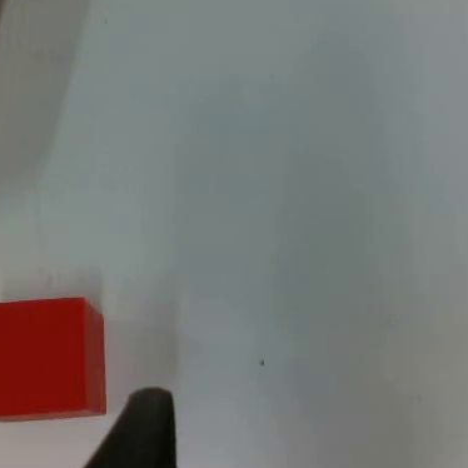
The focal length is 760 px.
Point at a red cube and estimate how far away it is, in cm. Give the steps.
Position in the image: (35, 351)
Opposite edges: (34, 300), (37, 418)
Size in the image = √((37 − 34)² + (418 − 300)²) = 118 px
Physical size ≈ 4.9 cm
Distance = focal length × physical size / size in the image = 760 × 4.9 / 118 = 31.6 cm
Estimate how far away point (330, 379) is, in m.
0.360
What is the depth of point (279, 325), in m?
0.368
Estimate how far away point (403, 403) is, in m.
0.355
